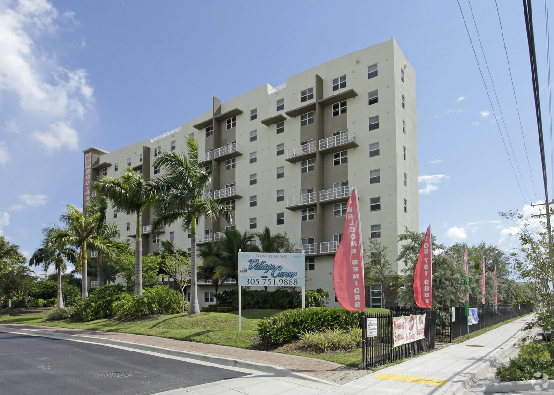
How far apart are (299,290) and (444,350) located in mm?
19705

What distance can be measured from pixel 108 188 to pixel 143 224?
1332 inches

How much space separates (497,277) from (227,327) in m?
43.7

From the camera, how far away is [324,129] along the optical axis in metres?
40.2

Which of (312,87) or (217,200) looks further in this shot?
(312,87)

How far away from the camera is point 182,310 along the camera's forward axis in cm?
2450

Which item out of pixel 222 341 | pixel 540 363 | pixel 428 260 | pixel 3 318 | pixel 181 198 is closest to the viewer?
pixel 540 363

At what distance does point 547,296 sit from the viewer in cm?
1104

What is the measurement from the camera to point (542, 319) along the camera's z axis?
11.0 m

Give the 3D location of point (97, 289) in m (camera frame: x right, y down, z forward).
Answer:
(-11.78, 6.08, 27.50)

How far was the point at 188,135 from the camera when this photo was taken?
49031 millimetres

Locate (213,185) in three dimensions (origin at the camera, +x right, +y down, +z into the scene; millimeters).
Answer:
(-7358, -1385, 48500)

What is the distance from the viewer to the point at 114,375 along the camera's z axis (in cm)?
989

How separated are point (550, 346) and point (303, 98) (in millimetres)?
34899

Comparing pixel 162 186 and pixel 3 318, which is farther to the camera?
pixel 3 318

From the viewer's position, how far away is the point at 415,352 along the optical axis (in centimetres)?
1357

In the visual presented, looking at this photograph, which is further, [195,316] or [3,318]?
[3,318]

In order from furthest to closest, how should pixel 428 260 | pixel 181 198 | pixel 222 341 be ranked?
pixel 181 198
pixel 428 260
pixel 222 341

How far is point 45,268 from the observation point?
1802 inches

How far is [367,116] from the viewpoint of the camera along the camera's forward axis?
37375 mm

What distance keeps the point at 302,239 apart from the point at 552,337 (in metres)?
29.9

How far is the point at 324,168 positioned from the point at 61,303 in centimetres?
2553

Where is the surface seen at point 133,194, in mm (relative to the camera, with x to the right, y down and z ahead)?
(-8257, -149, 24141)
